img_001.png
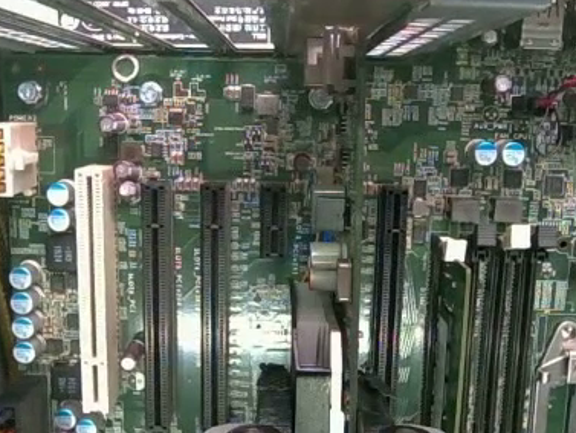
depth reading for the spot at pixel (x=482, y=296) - 0.216m
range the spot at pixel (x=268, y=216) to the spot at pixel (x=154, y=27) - 0.080m
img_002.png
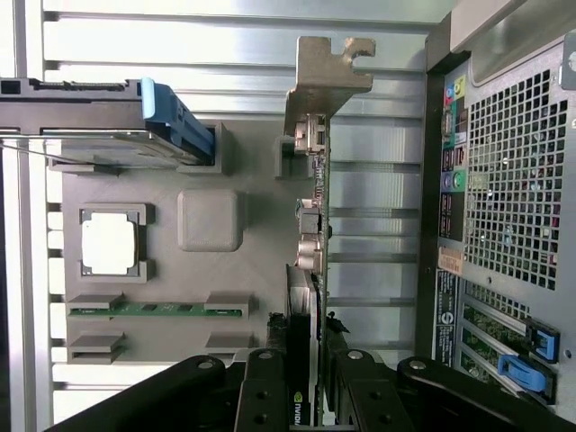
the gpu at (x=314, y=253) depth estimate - 0.142m
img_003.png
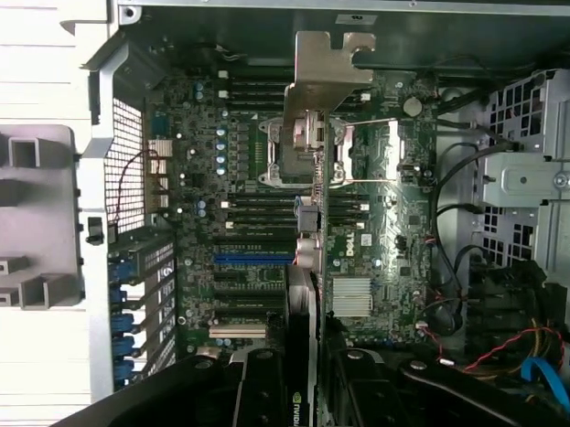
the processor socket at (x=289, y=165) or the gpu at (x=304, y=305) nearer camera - The gpu
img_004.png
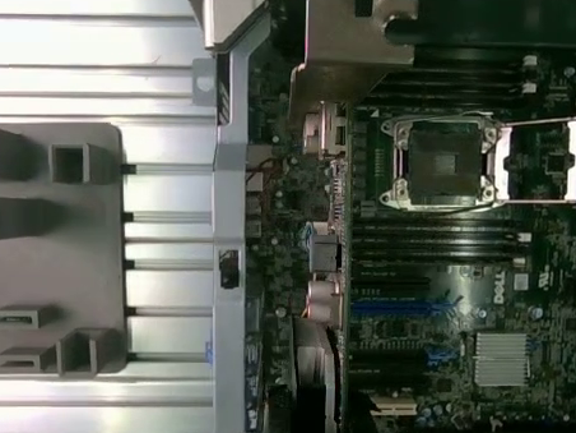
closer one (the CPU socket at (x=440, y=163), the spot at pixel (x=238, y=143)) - The spot at pixel (x=238, y=143)
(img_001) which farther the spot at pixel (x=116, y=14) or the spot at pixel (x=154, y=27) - The spot at pixel (x=154, y=27)
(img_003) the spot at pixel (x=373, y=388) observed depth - 0.086m
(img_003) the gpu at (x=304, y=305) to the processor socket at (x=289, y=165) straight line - 0.269m
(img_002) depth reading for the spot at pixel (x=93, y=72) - 0.298m
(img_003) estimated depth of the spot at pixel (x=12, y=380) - 0.429m
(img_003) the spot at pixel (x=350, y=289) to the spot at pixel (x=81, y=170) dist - 0.286m
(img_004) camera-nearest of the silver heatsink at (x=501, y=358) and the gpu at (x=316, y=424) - The gpu
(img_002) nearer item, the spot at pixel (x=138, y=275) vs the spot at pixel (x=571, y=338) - The spot at pixel (x=571, y=338)
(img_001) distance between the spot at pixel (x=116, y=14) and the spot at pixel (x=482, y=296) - 0.155m
